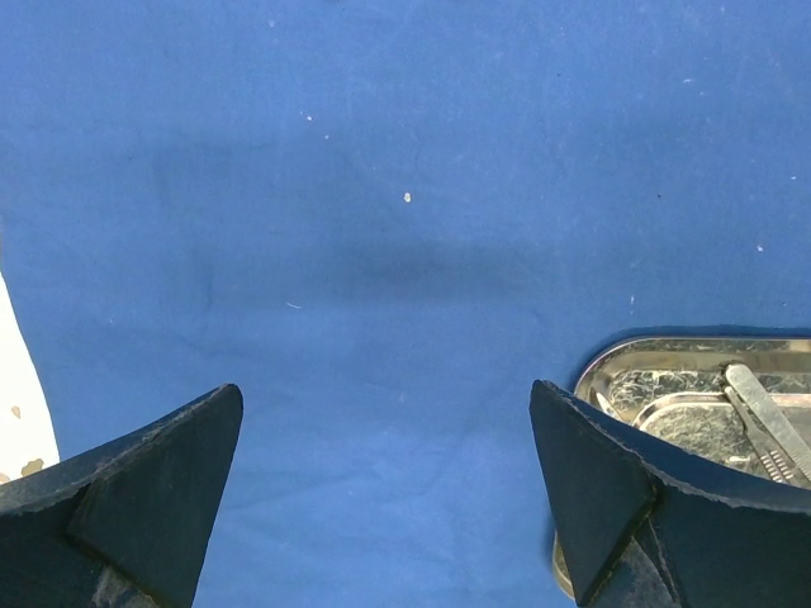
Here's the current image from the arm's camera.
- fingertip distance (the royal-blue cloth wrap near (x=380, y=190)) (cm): 10.3
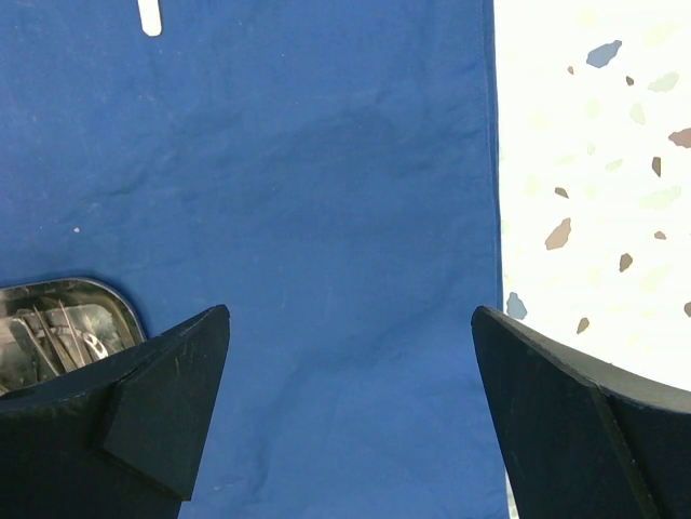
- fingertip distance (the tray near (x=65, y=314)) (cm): 22.0
